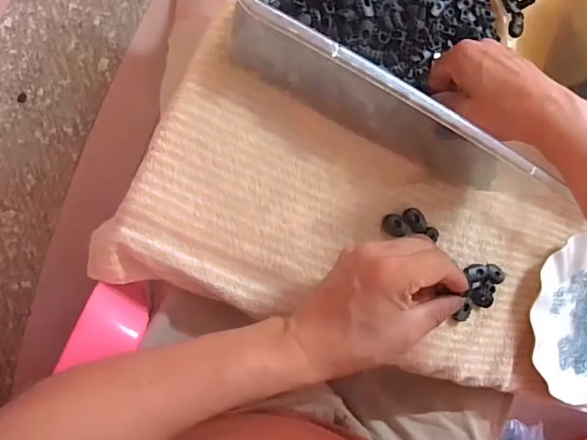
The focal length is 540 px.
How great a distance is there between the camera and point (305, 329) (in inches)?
13.36

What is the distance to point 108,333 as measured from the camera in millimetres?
375

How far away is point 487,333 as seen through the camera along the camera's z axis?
47.1cm

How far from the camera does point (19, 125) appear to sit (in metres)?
0.806

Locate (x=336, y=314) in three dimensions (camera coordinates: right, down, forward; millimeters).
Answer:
(27, 60, 338)

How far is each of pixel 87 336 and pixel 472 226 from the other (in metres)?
0.345

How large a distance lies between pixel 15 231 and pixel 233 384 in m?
0.640

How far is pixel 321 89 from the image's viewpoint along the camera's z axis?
1.328ft

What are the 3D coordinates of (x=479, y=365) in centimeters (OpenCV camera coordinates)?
(16.9, 13.9, 46.7)

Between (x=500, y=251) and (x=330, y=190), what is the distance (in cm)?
18.4

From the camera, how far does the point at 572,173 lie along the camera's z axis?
323mm

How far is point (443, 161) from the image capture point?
0.463 meters

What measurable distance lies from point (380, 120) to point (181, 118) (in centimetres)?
16.1

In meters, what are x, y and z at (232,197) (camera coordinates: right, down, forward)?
(-0.046, -0.016, 0.407)

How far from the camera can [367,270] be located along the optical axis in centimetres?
34.3

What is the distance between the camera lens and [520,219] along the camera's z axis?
19.52 inches
